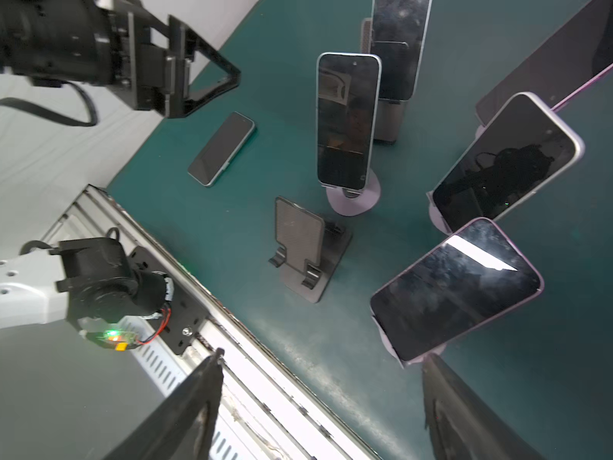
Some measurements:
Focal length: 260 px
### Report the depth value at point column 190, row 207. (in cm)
48.8 cm

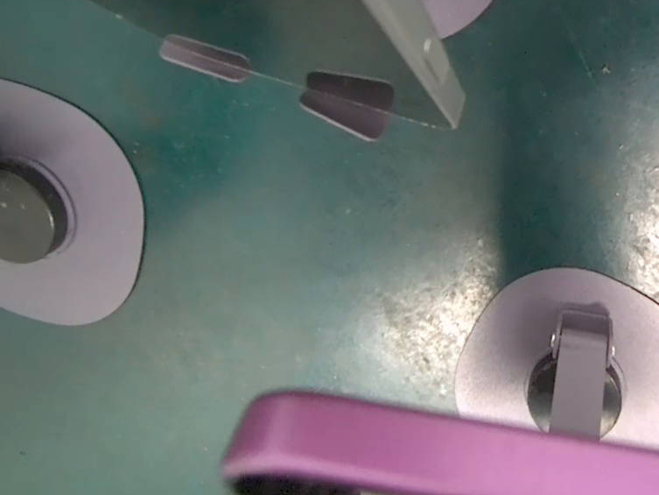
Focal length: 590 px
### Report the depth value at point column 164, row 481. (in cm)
28.8 cm

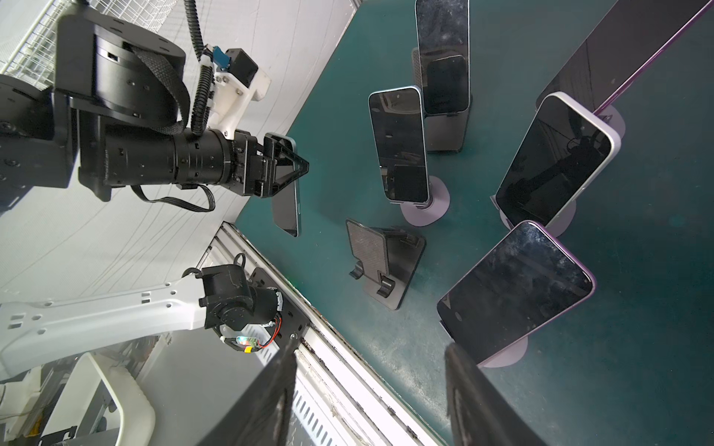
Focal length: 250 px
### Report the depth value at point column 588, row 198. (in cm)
31.5 cm

